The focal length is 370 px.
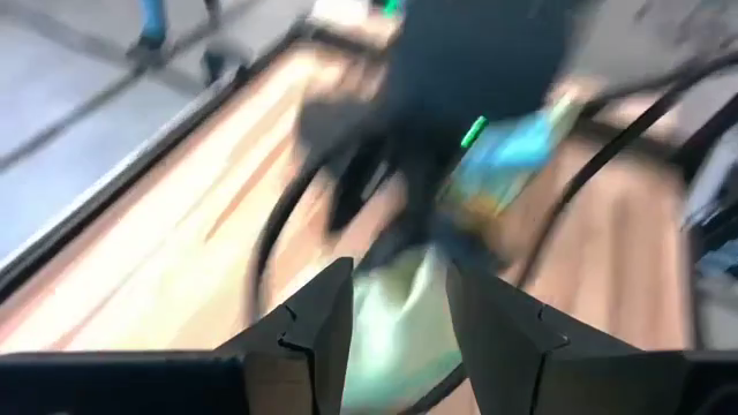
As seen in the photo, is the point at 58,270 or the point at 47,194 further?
the point at 47,194

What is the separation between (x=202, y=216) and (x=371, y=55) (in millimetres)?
440

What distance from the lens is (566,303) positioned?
18.19 inches

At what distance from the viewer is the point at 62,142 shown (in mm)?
1618

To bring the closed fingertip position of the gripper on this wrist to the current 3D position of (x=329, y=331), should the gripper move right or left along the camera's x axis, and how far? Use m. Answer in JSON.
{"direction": "left", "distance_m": 0.018}

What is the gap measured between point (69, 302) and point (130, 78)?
1.913 meters

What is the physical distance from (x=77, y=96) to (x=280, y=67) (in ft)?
5.568

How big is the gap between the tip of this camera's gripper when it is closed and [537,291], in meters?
0.418

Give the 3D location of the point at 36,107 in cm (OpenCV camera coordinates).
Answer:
(-156.1, -48.0, 172.2)

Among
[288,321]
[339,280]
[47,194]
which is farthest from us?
[47,194]

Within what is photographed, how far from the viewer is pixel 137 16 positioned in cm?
222.3

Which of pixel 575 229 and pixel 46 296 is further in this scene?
pixel 575 229

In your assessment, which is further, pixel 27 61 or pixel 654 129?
pixel 27 61

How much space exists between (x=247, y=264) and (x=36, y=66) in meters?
2.262

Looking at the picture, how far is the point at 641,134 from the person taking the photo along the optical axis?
0.631 metres

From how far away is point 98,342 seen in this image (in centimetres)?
38.5

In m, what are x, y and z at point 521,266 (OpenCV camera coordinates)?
(0.196, 0.073, 0.488)

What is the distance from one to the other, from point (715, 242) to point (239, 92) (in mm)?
833

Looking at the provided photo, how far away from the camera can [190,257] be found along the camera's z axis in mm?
452

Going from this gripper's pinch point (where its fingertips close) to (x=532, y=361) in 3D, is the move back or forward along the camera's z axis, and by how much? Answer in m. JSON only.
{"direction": "back", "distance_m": 0.047}

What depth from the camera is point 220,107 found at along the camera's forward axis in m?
0.611

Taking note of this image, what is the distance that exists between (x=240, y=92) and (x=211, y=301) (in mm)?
375

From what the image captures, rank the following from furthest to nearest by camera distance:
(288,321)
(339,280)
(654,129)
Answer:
(654,129) > (339,280) > (288,321)

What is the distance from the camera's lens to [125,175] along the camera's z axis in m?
0.500

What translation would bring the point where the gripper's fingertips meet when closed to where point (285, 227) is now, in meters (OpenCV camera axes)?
(-0.123, 0.003, 0.380)

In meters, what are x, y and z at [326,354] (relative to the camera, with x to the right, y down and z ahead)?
(-0.008, 0.026, 0.068)

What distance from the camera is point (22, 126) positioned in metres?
1.649
